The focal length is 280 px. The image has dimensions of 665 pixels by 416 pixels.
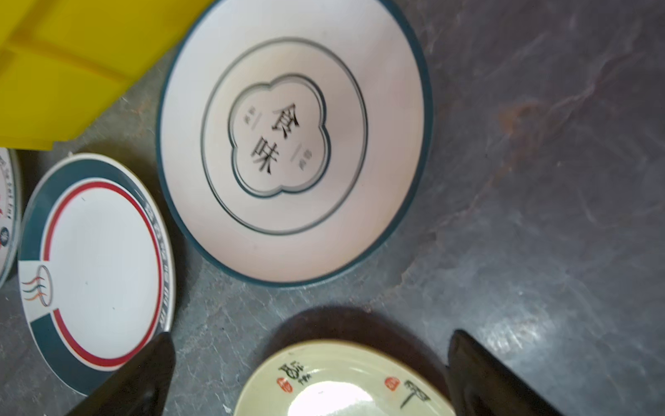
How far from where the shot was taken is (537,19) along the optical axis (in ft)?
0.474

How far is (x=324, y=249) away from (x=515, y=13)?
15.3cm

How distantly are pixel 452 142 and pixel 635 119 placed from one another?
76mm

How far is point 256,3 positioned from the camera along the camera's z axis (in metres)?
0.167

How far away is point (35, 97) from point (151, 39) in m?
0.088

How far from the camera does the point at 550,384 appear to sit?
15.4cm

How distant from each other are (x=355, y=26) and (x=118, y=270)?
0.246 metres

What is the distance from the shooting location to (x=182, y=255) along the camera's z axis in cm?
20.8

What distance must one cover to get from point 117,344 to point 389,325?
0.216 meters

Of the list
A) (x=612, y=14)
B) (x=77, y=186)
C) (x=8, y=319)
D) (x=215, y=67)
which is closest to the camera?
(x=612, y=14)

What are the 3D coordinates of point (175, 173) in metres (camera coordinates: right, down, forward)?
(-0.111, -0.023, 0.187)

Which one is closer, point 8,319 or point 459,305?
point 459,305

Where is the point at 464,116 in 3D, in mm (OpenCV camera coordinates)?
(70, -47, 155)

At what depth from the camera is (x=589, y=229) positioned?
5.74 inches

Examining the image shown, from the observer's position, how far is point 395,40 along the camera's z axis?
0.147 meters

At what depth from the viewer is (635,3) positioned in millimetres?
136

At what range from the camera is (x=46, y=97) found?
176mm

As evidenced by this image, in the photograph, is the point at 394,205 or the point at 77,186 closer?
the point at 394,205

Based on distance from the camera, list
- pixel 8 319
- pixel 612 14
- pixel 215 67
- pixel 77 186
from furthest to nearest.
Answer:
pixel 8 319 > pixel 77 186 > pixel 215 67 > pixel 612 14

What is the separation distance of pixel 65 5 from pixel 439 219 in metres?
0.232

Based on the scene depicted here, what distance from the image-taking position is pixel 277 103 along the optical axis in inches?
6.95

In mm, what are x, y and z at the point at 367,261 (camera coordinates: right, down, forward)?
(20, 29, 174)
